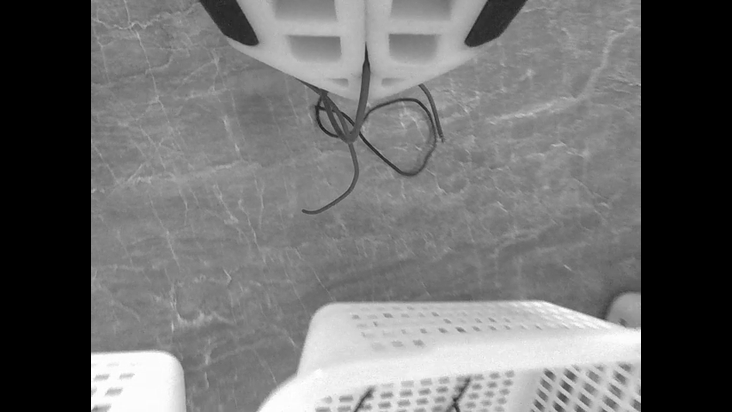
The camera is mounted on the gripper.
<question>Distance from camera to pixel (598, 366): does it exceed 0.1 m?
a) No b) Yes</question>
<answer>b)</answer>
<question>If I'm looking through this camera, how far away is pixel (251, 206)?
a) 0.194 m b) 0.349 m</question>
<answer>a)</answer>
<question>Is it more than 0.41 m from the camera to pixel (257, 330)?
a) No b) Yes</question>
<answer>a)</answer>
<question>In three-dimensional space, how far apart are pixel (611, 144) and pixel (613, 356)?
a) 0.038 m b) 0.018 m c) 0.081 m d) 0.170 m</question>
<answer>d)</answer>
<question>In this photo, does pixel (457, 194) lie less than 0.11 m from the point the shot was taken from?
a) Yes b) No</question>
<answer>b)</answer>
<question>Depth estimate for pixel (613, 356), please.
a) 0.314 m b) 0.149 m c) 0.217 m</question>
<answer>b)</answer>
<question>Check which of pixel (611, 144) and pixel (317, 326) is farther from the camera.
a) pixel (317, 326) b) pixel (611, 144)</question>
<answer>b)</answer>
